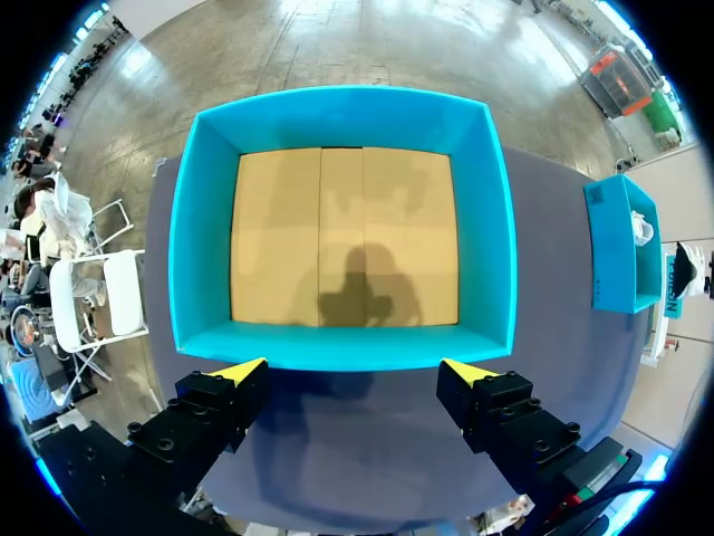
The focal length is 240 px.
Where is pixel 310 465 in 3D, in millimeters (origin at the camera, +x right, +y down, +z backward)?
(-87, 374, -344)

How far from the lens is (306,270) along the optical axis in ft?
1.109

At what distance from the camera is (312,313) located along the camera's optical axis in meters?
0.338

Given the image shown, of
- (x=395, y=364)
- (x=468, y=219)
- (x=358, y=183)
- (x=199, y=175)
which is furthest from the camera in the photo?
(x=358, y=183)

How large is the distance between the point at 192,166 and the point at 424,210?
1.084 feet

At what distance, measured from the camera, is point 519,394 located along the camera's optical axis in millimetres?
61

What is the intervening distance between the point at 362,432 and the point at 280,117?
501 millimetres

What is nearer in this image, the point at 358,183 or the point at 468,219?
the point at 468,219

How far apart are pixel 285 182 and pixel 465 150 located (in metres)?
0.276

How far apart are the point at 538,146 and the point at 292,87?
1727mm

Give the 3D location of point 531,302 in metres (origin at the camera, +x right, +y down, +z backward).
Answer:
(0.326, 0.052, -0.345)

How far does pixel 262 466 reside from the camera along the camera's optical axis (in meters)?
0.342

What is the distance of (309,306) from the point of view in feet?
1.109

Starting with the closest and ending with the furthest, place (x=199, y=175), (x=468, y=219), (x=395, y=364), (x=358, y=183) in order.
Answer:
(x=395, y=364)
(x=199, y=175)
(x=468, y=219)
(x=358, y=183)

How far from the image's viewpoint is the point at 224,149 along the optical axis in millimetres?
283

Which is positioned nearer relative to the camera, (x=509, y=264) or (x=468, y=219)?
(x=509, y=264)

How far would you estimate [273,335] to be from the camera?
11.09 inches

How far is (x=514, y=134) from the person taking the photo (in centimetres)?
113.1

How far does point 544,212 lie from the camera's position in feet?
1.134

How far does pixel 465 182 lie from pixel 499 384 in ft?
1.005

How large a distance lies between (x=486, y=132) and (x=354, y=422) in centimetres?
46.9

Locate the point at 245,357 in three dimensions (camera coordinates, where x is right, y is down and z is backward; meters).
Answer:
(-0.107, 0.082, -0.204)

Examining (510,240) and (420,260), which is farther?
(420,260)
